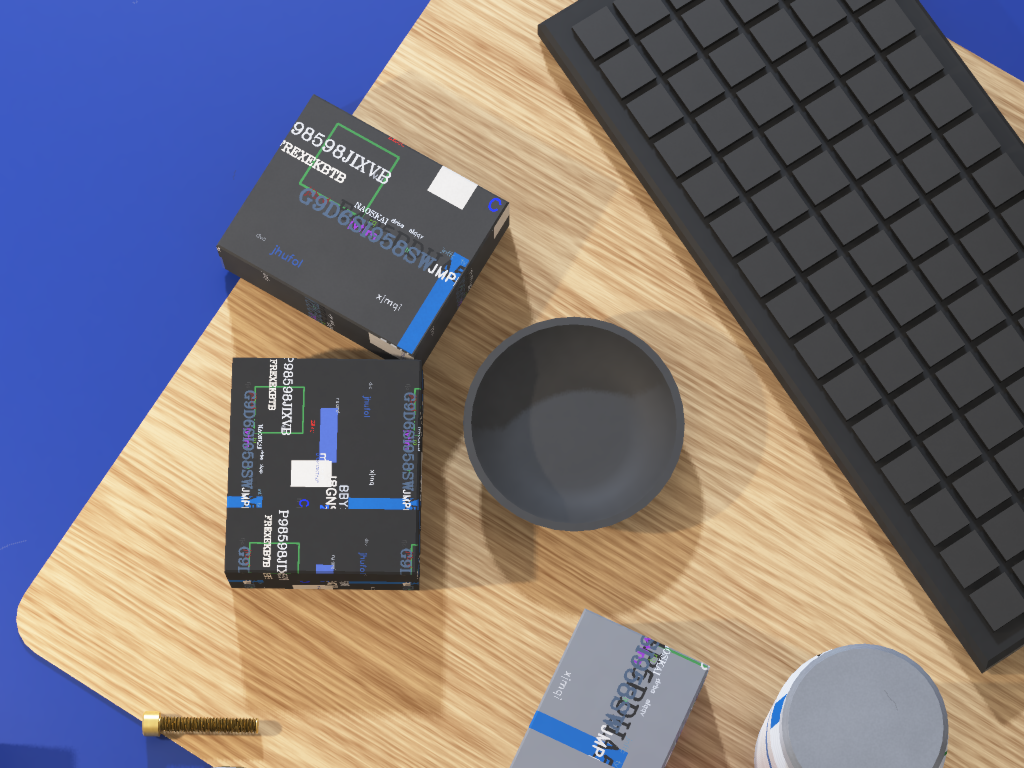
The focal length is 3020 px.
Prompt: Where along the depth axis is the bowl at <573, 424>, counting from the camera?
Response: 1.139 m or so.

Prompt: Is point <679, 319> less than 2 m away from where the picture was taken?
Response: yes

Prompt: Could you tell me how far apart the bolt at <195, 724> and the bowl at <573, 424> really are?
Response: Approximately 0.180 m.

Prompt: what is distance between point <679, 319> and the box at <325, 474>
Response: approx 0.152 m

